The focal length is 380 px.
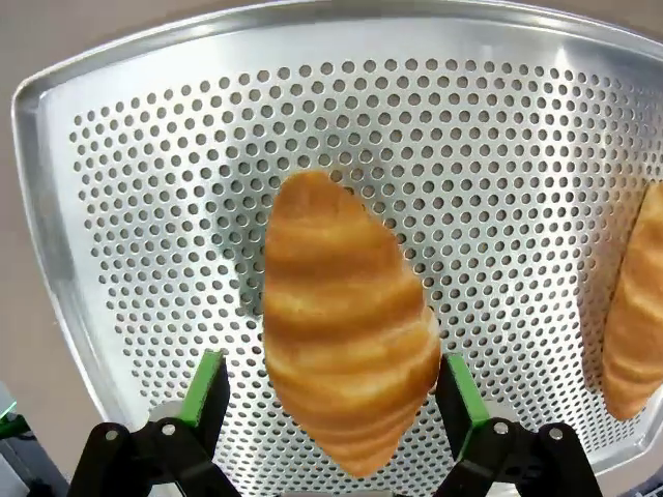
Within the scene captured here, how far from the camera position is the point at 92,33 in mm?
121

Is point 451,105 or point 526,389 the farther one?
point 526,389

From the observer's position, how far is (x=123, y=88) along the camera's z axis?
5.12 inches

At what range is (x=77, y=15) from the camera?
117 millimetres

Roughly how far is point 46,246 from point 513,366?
0.249m

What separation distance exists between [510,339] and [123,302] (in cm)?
19.4

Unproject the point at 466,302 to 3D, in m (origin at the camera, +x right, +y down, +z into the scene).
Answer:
(0.062, 0.022, 0.165)

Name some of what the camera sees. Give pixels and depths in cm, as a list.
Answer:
- perforated tray (125, 207): 14.8 cm

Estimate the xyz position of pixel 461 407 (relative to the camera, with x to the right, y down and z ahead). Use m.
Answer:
(0.040, 0.047, 0.106)

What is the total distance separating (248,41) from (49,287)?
14.9 centimetres

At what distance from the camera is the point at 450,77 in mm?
131

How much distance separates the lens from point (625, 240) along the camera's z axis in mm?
155

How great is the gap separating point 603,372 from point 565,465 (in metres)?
0.140

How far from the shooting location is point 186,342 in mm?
171

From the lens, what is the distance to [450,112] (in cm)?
13.6

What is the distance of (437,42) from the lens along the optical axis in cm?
12.6

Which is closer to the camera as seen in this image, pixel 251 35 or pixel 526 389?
pixel 251 35

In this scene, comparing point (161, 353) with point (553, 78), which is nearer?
point (553, 78)
